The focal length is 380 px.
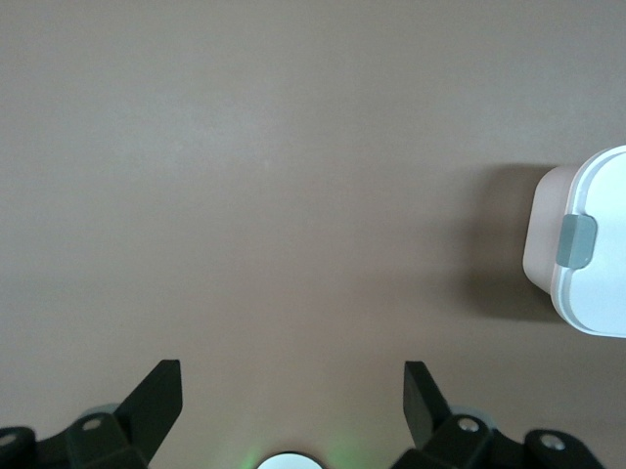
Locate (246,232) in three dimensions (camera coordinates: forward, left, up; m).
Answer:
(0.618, 0.113, 0.011)

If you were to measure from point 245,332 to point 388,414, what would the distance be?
0.291 m

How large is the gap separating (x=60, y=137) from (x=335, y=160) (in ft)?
1.450

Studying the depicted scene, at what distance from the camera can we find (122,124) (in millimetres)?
596

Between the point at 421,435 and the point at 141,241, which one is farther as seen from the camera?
the point at 141,241

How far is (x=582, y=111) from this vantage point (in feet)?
1.879

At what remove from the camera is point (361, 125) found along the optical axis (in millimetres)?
586

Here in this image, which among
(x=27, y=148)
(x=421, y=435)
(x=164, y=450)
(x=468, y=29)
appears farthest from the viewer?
(x=164, y=450)

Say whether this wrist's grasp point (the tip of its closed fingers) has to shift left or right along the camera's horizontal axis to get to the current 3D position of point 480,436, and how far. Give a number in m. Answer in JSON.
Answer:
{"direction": "right", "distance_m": 0.054}

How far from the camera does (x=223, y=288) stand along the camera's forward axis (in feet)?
2.084

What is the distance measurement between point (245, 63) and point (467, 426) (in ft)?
1.937

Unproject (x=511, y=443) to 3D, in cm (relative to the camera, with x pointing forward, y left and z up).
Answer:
(10.4, -5.4, -5.7)

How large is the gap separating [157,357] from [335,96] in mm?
531

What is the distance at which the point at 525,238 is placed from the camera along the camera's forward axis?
0.606 meters

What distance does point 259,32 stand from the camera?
1.866ft

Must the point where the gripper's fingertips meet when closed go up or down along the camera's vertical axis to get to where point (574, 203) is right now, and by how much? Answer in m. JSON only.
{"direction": "up", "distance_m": 0.104}

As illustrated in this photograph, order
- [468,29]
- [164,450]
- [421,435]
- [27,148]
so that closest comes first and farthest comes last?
[421,435]
[468,29]
[27,148]
[164,450]

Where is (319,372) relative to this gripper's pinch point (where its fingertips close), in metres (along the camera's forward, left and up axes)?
(0.490, -0.016, -0.170)

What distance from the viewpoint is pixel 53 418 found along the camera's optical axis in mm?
684

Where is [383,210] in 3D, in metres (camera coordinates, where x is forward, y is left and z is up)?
(0.606, -0.108, 0.045)

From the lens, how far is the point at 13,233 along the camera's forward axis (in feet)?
2.066

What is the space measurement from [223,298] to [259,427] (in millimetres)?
247

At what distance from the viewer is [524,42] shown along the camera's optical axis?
0.560 meters

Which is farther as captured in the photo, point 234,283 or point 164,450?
point 164,450

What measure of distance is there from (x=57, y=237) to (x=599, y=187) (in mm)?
792

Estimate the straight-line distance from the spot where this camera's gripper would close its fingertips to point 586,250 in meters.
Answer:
0.445
